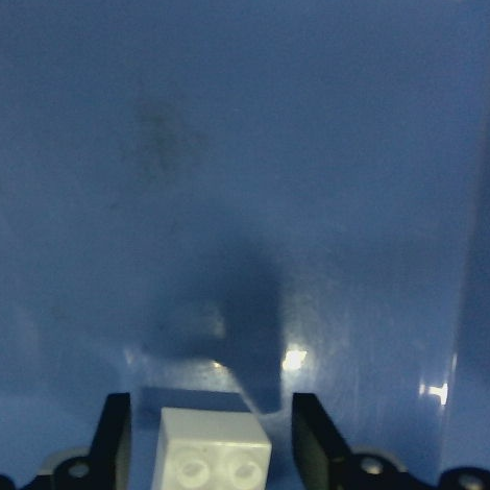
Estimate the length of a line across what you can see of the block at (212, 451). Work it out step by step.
True span ≈ 3.5 cm
Opposite edges: (158, 448), (269, 455)
Span in the image = √((269 - 158)² + (455 - 448)²) = 111 px
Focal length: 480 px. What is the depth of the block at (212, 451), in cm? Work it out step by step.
Depth = focal length · true span / span in the image = 480 · 3.5 / 111 = 15.1 cm
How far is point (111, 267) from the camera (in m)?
0.16
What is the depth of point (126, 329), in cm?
16.0
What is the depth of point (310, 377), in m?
0.17
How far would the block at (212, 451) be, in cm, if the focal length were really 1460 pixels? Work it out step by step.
Depth = focal length · true span / span in the image = 1460 · 3.5 / 111 = 46.0 cm
